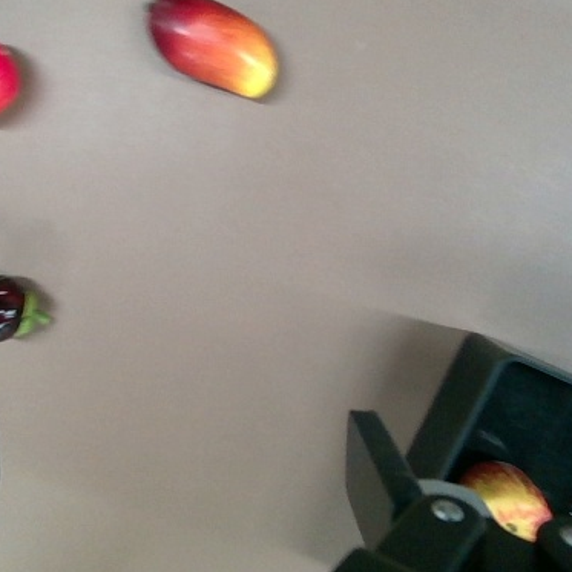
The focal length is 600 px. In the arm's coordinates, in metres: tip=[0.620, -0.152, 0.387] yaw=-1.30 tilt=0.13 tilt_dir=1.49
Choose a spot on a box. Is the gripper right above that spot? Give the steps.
Box: at (480, 384)
Going straight down, the gripper lands at: (251, 265)
Error right in the picture ≈ 0.175 m
Error up in the picture ≈ -0.080 m
Picture right, in the arm's axes = (cos(yaw), sin(yaw)) = (cos(-1.30), sin(-1.30)) = (0.267, -0.964)
Picture up, in the arm's axes = (-sin(yaw), cos(yaw)) = (0.964, 0.267)
Move = error right × picture right + error up × picture up = 0.175 × (0.267, -0.964) + (-0.080) × (0.964, 0.267) = (-0.030, -0.190) m
Goal = tip + move = (0.620, -0.152) + (-0.030, -0.190) = (0.590, -0.342) m
Length of the move = √((-0.030)² + (-0.190)²) = 0.192 m
Lined up (within 0.02 m)? 0.192 ≥ 0.02, so no
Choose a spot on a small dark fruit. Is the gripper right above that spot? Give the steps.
Small dark fruit: at (0, 307)
Going straight down, the gripper lands at: (251, 265)
Error right in the picture ≈ -0.225 m
Error up in the picture ≈ -0.032 m
Picture right, in the arm's axes = (cos(yaw), sin(yaw)) = (cos(-1.30), sin(-1.30)) = (0.267, -0.964)
Picture up, in the arm's axes = (-sin(yaw), cos(yaw)) = (0.964, 0.267)
Move = error right × picture right + error up × picture up = -0.225 × (0.267, -0.964) + (-0.032) × (0.964, 0.267) = (-0.091, 0.208) m
Goal = tip + move = (0.620, -0.152) + (-0.091, 0.208) = (0.529, 0.056) m
Length of the move = √((-0.091)² + 0.208²) = 0.227 m
Lined up (within 0.02 m)? 0.227 ≥ 0.02, so no
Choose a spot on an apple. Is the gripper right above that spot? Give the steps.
Apple: at (509, 494)
Going straight down, the gripper lands at: (251, 265)
Error right in the picture ≈ 0.206 m
Error up in the picture ≈ -0.179 m
Picture right, in the arm's axes = (cos(yaw), sin(yaw)) = (cos(-1.30), sin(-1.30)) = (0.267, -0.964)
Picture up, in the arm's axes = (-sin(yaw), cos(yaw)) = (0.964, 0.267)
Move = error right × picture right + error up × picture up = 0.206 × (0.267, -0.964) + (-0.179) × (0.964, 0.267) = (-0.118, -0.246) m
Goal = tip + move = (0.620, -0.152) + (-0.118, -0.246) = (0.502, -0.398) m
Length of the move = √((-0.118)² + (-0.246)²) = 0.273 m
Lined up (within 0.02 m)? 0.273 ≥ 0.02, so no
